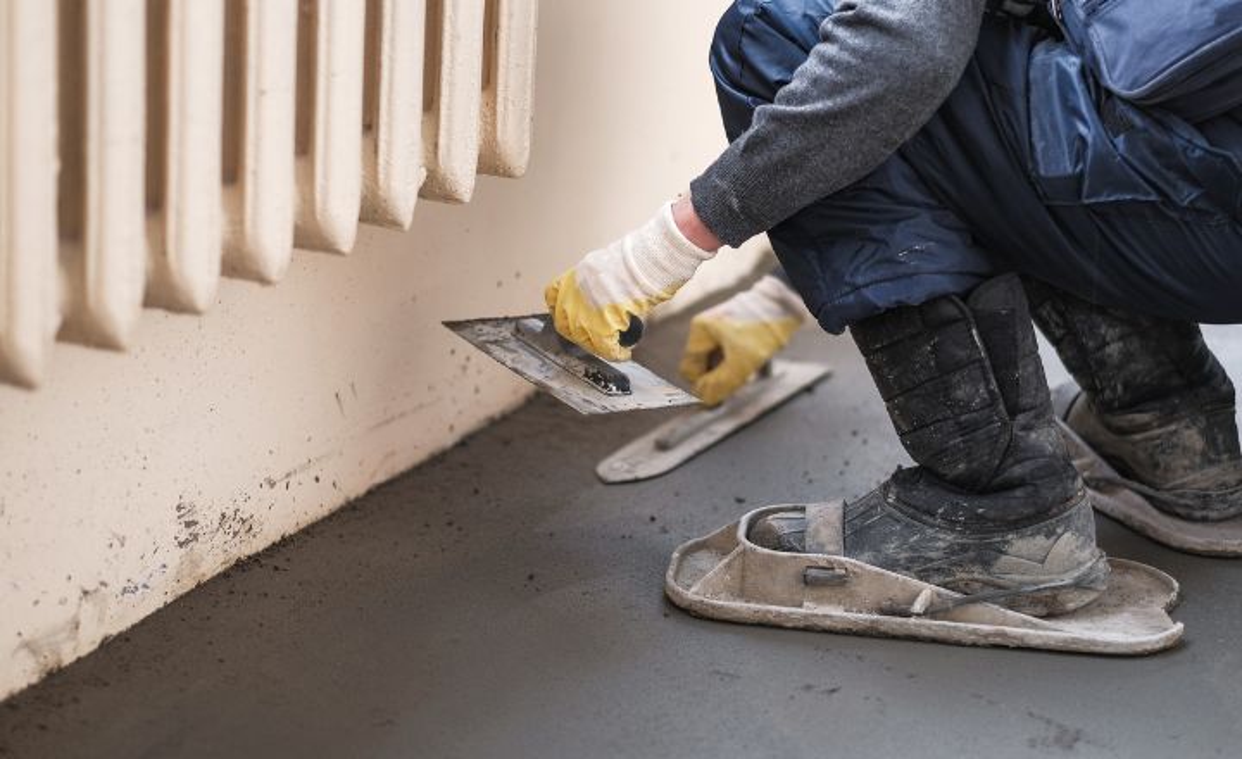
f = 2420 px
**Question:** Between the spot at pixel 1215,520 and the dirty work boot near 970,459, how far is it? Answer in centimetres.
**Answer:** 35.8

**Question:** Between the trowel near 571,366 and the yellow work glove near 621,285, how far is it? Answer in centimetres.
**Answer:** 13.3

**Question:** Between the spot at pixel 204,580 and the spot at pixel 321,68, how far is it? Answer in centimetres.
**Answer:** 51.9

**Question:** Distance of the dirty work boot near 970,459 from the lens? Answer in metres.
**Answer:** 2.130

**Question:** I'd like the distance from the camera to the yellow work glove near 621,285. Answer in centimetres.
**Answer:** 214.9

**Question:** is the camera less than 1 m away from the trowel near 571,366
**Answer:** No

